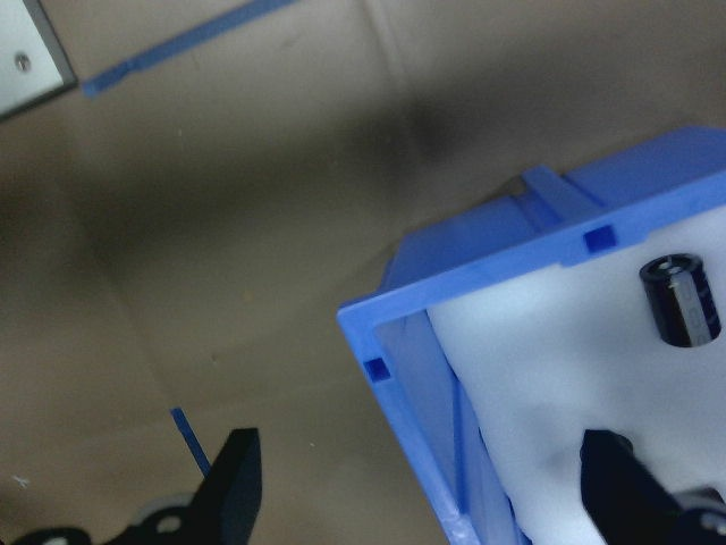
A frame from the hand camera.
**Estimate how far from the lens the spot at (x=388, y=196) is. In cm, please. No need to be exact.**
Roughly 32 cm.

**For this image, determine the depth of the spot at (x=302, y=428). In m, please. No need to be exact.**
It's about 0.39 m away.

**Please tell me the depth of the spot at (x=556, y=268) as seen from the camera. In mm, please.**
Estimated at 305 mm.

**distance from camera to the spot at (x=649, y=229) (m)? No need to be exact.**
Looks like 0.18 m.

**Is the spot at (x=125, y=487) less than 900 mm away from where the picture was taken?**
yep

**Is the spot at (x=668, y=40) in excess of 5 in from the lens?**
yep

